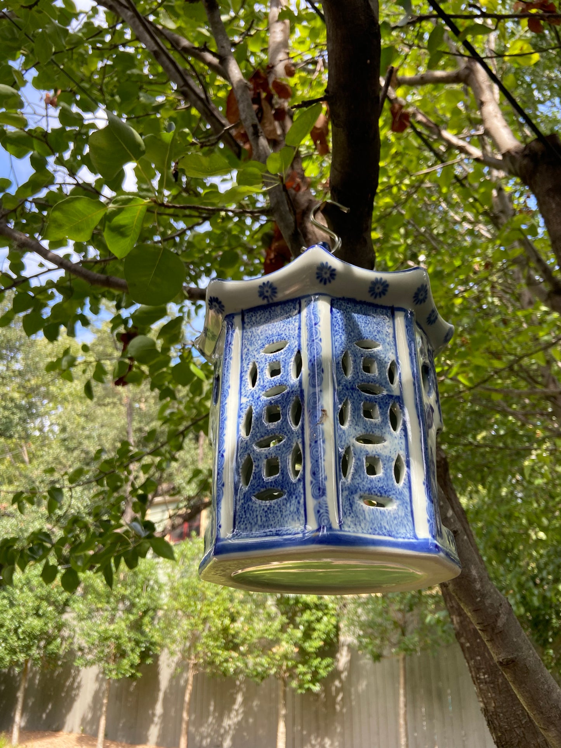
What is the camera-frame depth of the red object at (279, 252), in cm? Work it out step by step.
Opposite edges: (275, 224), (265, 274)
Actual size parallel to the image plane ≈ 10.7 cm
Size in pixels = √((275 − 265)² + (274 − 224)²) = 51 px
Focal length ≈ 610 px
Distance from the camera = focal length × actual size / size in pixels = 610 × 10.7 / 51 = 128.0 cm
